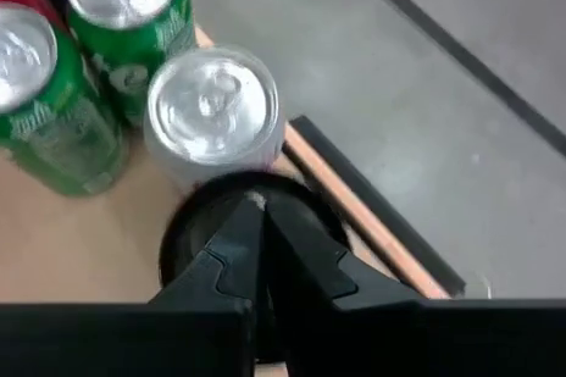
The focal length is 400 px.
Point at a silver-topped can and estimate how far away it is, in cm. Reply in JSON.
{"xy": [12, 79], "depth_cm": 16.9}
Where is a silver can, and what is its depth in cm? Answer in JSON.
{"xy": [214, 115], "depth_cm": 16.4}
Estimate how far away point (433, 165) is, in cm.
133.0
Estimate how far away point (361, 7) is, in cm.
157.3
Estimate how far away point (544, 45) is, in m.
1.498
